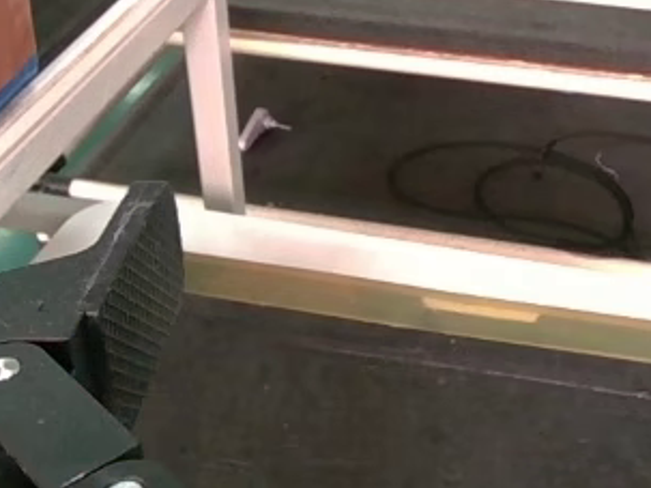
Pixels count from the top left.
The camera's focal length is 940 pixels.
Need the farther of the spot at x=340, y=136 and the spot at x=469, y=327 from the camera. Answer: the spot at x=340, y=136
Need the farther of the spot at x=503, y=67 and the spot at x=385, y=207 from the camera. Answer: the spot at x=385, y=207
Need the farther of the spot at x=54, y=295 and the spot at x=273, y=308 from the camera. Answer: the spot at x=273, y=308
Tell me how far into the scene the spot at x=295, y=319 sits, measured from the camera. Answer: 649 millimetres
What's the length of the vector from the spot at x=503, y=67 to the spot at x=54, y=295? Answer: 933 millimetres
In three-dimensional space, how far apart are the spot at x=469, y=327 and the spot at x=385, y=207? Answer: 770 millimetres
